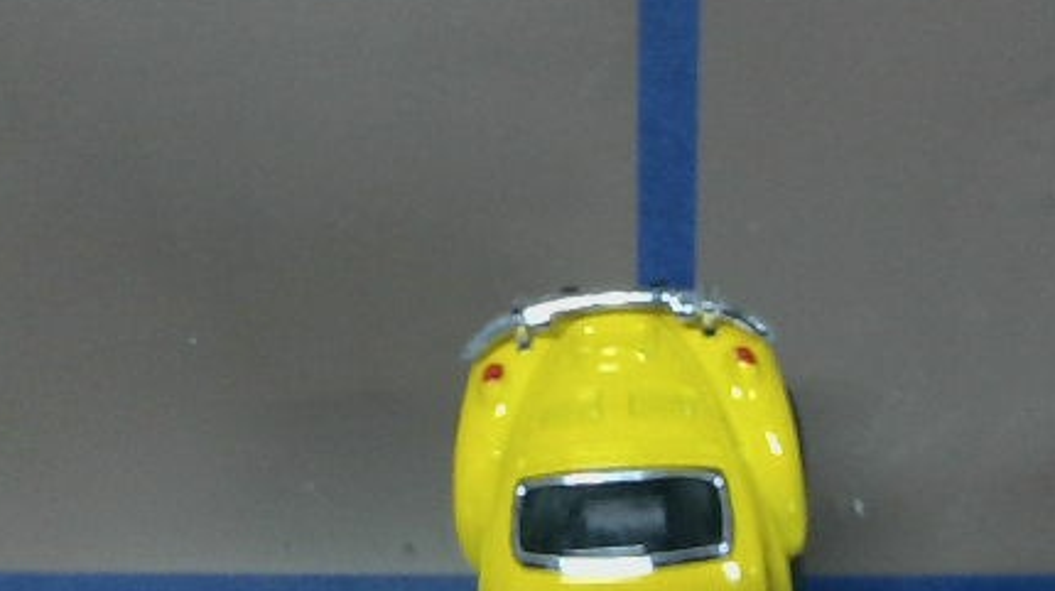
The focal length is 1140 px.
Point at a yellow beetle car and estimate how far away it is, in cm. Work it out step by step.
Location: (629, 491)
Endpoints: (479, 578), (788, 564)
Size in the image = √((788 - 479)² + (578 - 564)²) = 309 px
Actual size ≈ 4.0 cm
Depth = focal length × actual size / size in the image = 1140 × 4.0 / 309 = 14.8 cm
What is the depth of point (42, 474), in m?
0.208
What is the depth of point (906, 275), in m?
0.194
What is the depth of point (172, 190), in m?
0.195
